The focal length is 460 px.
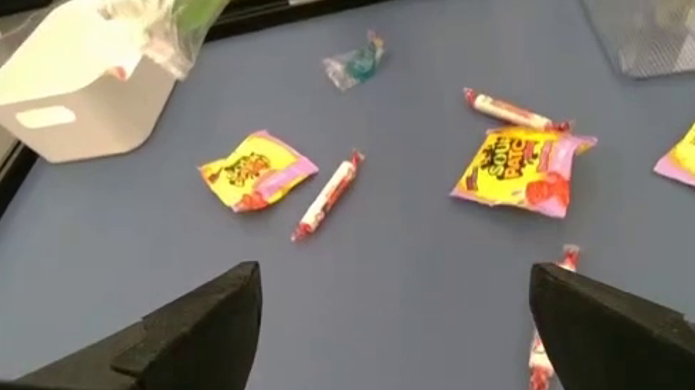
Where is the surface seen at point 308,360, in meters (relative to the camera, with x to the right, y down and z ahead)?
(-0.023, 0.099, 0.270)

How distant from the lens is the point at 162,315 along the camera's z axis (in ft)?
0.25

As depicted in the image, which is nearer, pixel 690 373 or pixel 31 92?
pixel 690 373

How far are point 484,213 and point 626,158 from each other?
10.4cm

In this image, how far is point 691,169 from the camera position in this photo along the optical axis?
0.921 feet

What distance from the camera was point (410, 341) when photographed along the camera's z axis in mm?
262

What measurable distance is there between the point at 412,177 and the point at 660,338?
0.28m

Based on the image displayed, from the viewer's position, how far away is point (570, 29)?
16.22 inches

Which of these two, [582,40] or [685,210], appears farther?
[582,40]

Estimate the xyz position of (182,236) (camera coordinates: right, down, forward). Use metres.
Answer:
(-0.130, 0.033, 0.364)

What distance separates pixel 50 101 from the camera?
408 mm

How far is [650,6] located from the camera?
0.40 metres

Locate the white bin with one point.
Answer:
(77, 73)

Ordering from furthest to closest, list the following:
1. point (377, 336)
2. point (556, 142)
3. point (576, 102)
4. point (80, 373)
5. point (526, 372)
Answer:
point (576, 102), point (556, 142), point (377, 336), point (526, 372), point (80, 373)

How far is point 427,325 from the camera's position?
0.27m

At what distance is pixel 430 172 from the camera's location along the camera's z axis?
0.34 m

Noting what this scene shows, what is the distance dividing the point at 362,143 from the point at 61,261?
0.27 metres

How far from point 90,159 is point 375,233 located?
0.32 metres
